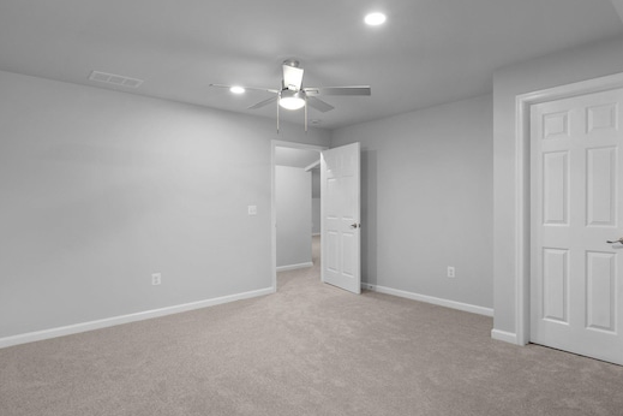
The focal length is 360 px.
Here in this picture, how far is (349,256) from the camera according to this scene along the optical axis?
527cm

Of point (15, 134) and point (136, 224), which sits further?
point (136, 224)

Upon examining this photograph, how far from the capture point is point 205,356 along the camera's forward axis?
312 cm

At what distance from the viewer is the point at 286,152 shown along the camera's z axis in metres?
7.36

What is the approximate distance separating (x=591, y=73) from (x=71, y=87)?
4659 millimetres

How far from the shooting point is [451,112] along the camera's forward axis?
4.30 meters

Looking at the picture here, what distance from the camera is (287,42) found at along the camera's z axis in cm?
269

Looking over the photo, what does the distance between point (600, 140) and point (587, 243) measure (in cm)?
83

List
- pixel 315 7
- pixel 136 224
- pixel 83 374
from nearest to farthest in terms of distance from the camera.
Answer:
pixel 315 7 < pixel 83 374 < pixel 136 224

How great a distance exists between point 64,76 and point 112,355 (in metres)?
2.56

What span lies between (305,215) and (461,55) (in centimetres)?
502

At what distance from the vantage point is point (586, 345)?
9.40 feet

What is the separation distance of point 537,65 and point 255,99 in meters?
2.86

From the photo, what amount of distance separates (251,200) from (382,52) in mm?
2769

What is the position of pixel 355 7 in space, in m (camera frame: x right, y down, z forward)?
(0.28, -1.23, 2.19)

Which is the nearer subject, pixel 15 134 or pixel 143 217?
pixel 15 134

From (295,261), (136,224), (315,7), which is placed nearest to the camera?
(315,7)

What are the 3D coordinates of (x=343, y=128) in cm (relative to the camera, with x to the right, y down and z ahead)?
(53, -128, 573)

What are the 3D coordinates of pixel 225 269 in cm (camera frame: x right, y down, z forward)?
(-109, 78, 475)

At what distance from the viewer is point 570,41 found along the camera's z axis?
8.55 ft

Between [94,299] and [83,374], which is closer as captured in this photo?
[83,374]

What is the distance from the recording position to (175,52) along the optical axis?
294 cm

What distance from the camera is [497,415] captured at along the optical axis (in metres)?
2.14
